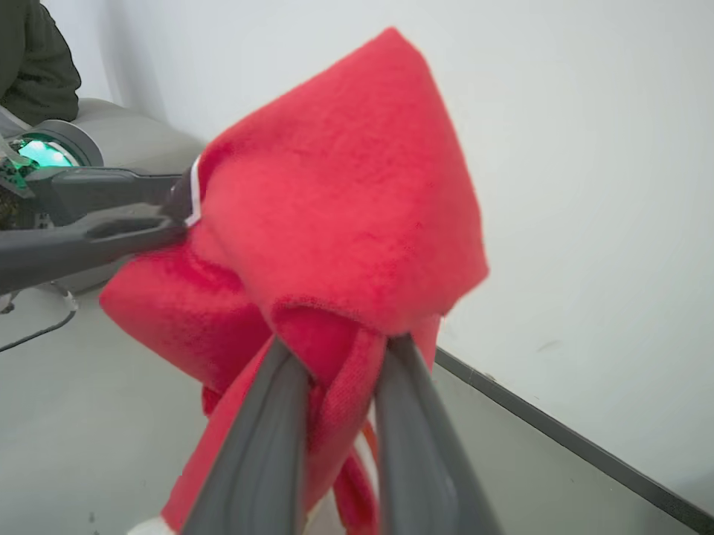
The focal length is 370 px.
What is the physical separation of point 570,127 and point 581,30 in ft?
0.35

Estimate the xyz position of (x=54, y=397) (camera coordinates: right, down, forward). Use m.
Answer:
(-0.652, 0.282, 0.727)

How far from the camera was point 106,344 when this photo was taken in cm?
86.7

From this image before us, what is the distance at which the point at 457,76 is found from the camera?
1.851 feet

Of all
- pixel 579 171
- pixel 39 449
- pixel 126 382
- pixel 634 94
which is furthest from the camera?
pixel 126 382

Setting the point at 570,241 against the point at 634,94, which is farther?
the point at 570,241

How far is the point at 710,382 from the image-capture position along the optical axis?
0.45m

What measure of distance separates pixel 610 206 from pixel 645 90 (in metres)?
0.13

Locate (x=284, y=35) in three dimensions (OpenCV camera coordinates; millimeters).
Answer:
(-162, -528, 811)

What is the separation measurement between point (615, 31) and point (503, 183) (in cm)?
22.2

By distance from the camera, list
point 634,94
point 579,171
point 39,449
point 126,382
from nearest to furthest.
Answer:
point 634,94 < point 579,171 < point 39,449 < point 126,382

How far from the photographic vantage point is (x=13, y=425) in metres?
0.66

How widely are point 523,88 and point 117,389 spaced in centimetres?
93.4

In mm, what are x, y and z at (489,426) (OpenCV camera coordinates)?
(253, 305, 725)

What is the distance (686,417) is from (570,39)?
0.50m

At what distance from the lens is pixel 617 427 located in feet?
1.88

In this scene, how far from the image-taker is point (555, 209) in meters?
0.53

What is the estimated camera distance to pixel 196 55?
3.219 feet

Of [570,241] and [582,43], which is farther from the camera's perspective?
[570,241]

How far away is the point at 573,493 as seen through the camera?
61.9cm

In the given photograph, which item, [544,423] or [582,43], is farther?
[544,423]

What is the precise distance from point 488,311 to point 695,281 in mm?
303

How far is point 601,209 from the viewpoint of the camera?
0.48 meters
